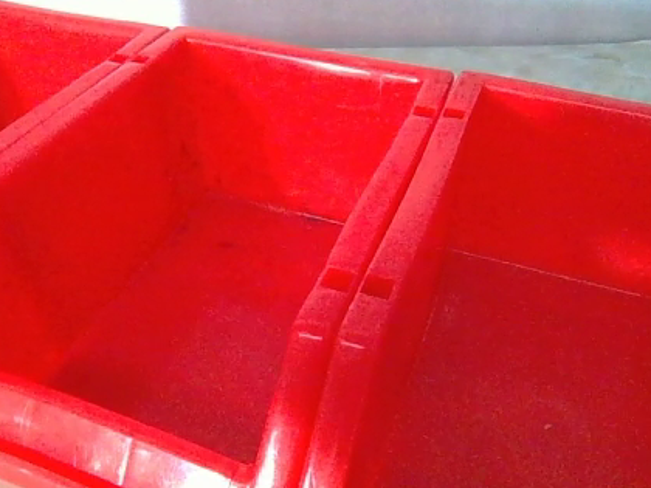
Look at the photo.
<question>How far from the camera would you say the surface at (x=200, y=352) is? Answer in inches.</question>
<answer>9.0 inches</answer>
<question>Along the viewing direction, how far away is the surface at (x=518, y=197)? Answer in inches.</question>
<answer>9.8 inches</answer>
<question>How far is the surface at (x=307, y=154) from me, looking through this camera? Answer in inches.</question>
<answer>10.7 inches</answer>
<question>Distance of the surface at (x=205, y=0) relative to the surface at (x=55, y=420)? Answer in inches.</question>
<answer>13.7 inches</answer>
<question>Give me the range from the camera to the surface at (x=526, y=103). Answer in inches.</question>
<answer>8.9 inches</answer>
<question>Do you think the surface at (x=73, y=293) or the surface at (x=205, y=0) is closer to the camera?</question>
<answer>The surface at (x=73, y=293)</answer>
